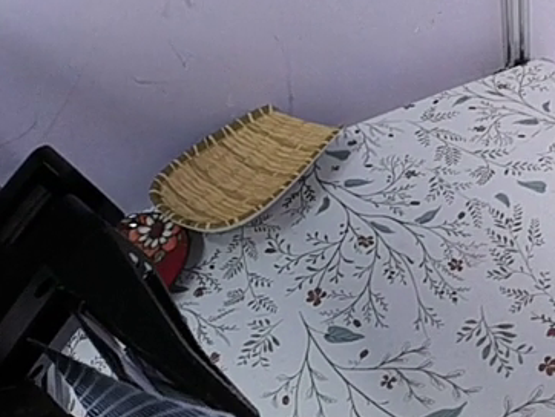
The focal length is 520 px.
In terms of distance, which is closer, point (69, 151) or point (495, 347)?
point (495, 347)

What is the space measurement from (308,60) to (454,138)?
0.211m

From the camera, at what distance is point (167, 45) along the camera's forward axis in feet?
1.936

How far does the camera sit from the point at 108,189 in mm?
670

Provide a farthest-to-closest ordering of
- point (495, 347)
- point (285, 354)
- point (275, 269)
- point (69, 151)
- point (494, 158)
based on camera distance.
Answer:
point (69, 151), point (494, 158), point (275, 269), point (285, 354), point (495, 347)

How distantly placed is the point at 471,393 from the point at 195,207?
35.1 cm

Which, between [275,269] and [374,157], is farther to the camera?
[374,157]

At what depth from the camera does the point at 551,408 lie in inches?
12.38

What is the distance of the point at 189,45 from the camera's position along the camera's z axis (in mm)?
599

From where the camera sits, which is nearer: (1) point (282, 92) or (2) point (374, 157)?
(2) point (374, 157)

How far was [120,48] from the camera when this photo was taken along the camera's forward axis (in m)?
0.575

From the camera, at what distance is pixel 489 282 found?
41.2 centimetres

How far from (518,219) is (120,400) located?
43.2cm

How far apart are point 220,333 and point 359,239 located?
0.516 ft

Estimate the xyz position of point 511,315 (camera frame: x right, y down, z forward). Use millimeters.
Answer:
(186, 84, 383)

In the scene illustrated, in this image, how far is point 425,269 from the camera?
44.4cm

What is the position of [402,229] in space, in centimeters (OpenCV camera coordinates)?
(11.9, 1.9, 48.8)

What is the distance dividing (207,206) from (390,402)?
0.989 ft

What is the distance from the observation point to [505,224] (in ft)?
1.495

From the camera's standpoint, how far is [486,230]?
0.456 metres

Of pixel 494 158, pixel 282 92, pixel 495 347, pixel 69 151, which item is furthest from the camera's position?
pixel 282 92

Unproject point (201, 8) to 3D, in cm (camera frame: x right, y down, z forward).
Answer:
(-9.0, -23.4, 57.8)

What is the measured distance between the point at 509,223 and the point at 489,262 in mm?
55
